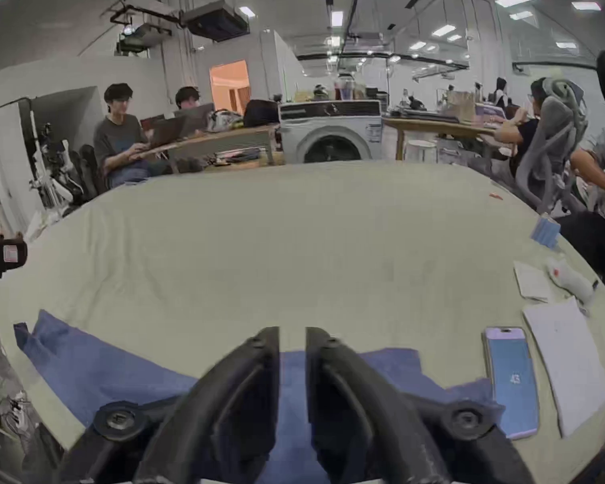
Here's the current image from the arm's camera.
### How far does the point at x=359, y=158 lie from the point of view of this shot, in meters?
1.275 meters

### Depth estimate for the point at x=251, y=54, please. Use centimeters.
443.0 centimeters

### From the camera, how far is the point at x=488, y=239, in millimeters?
385 millimeters

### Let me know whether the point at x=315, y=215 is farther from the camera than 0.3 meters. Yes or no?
yes

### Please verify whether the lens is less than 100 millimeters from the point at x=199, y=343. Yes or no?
no

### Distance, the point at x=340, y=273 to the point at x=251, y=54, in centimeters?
649.7 centimeters

